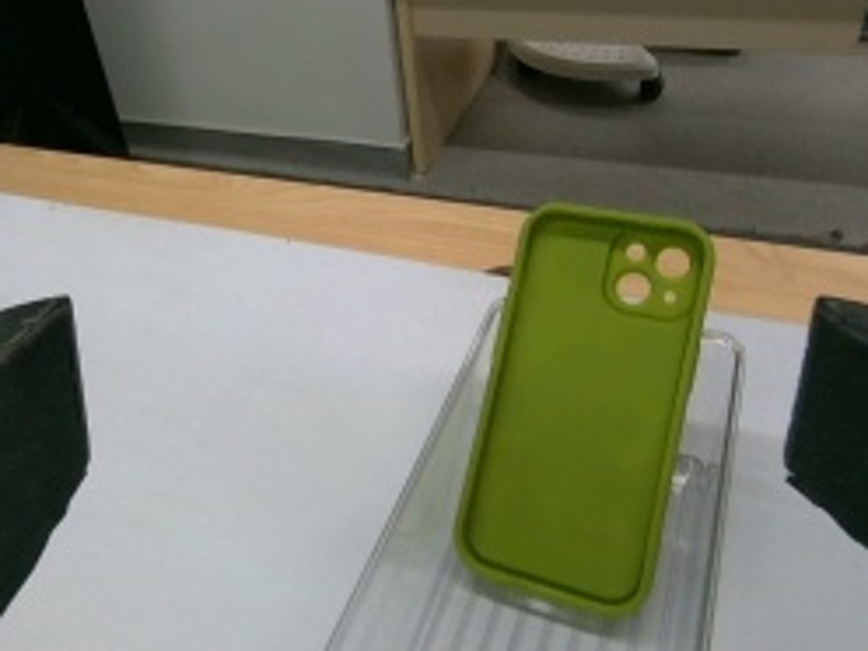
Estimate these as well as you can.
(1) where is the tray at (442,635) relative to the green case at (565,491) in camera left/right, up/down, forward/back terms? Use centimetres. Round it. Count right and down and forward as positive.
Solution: [-5, +5, -1]
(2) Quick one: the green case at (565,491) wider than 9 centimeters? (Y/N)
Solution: N
